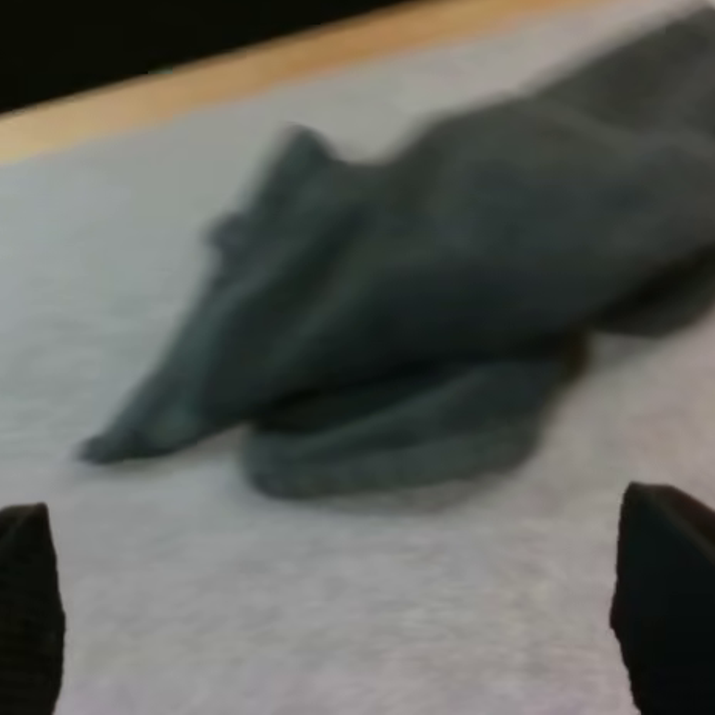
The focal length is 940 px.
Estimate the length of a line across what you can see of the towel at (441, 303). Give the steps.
Actual size ≈ 13.7 cm
Endpoints: (396, 154), (492, 469)
Size in pixels = √((492 − 396)² + (469 − 154)²) = 329 px
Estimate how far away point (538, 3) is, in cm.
47.4
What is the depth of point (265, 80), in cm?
53.3
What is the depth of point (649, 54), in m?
0.40
